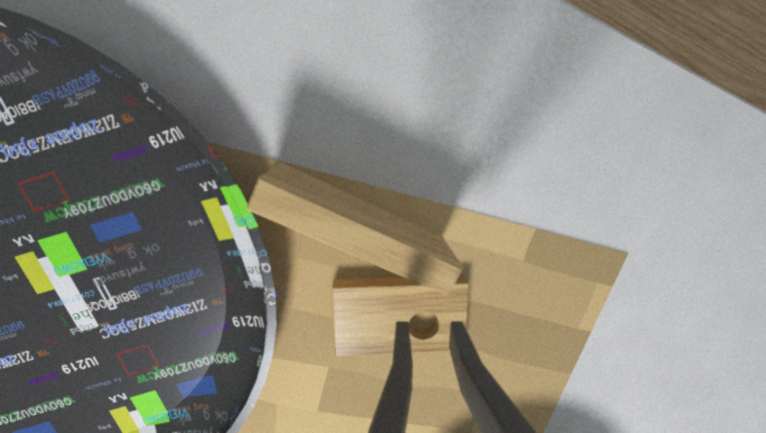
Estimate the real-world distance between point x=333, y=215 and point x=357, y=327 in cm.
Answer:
8.2
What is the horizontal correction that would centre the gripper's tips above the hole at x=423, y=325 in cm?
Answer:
2.7
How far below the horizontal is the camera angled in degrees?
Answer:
74
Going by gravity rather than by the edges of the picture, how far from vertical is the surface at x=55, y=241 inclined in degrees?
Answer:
90
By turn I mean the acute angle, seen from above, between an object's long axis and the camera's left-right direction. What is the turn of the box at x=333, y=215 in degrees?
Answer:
26
